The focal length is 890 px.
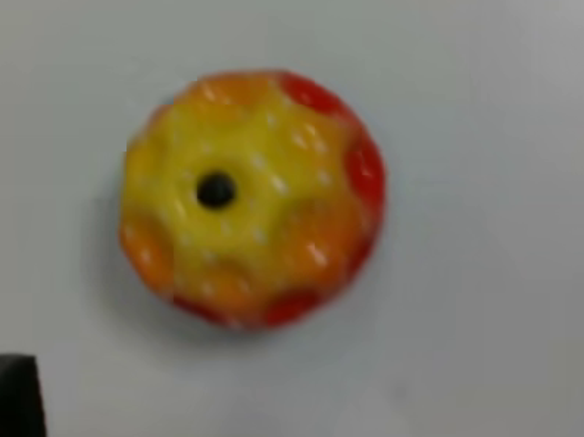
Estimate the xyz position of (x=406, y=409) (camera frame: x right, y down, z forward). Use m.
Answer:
(0.030, 0.050, 0.236)

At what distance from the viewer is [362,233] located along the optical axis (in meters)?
0.214

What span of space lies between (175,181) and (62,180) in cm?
5.4

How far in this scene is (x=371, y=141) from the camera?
0.730ft

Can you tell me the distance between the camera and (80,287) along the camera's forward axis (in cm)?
24.2

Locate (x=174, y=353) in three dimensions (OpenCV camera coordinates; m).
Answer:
(-0.032, 0.036, 0.240)

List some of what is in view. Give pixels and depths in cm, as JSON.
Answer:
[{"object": "fruit", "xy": [252, 197], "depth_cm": 20.1}]

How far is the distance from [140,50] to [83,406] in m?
0.098

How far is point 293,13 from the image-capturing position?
0.243m

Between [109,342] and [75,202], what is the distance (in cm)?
3.9

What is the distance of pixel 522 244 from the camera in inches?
9.32

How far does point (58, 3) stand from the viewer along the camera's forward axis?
24.6 cm

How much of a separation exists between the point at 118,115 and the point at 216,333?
0.065m

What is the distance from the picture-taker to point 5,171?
245 millimetres

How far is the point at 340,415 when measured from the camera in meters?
0.237
